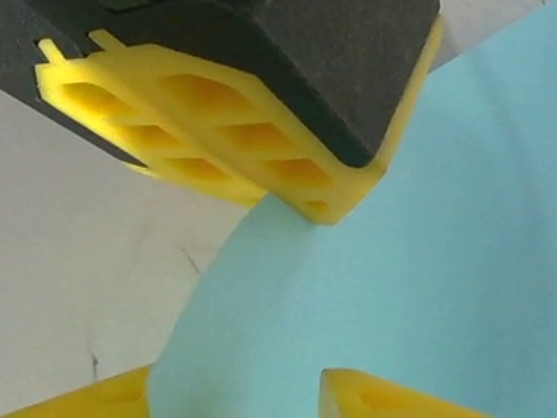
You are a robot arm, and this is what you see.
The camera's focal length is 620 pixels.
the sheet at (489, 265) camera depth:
15.9 cm
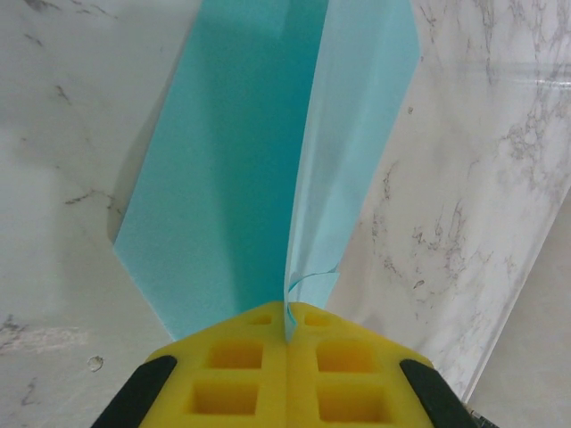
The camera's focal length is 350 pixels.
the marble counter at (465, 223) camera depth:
26.0 cm
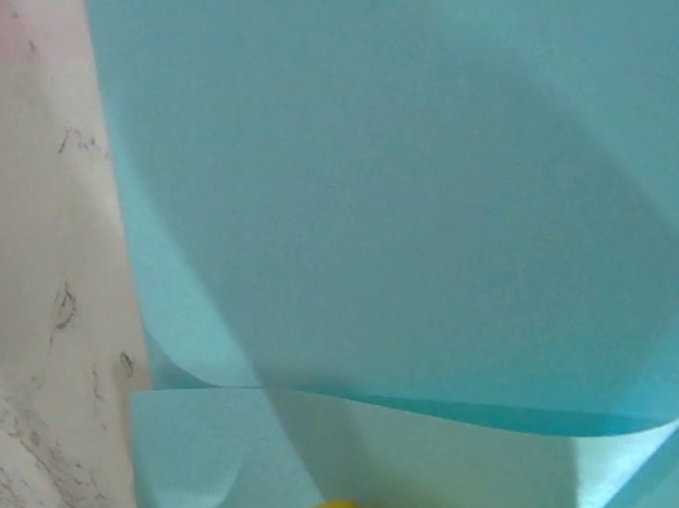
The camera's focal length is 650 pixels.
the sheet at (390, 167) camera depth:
8.2 cm
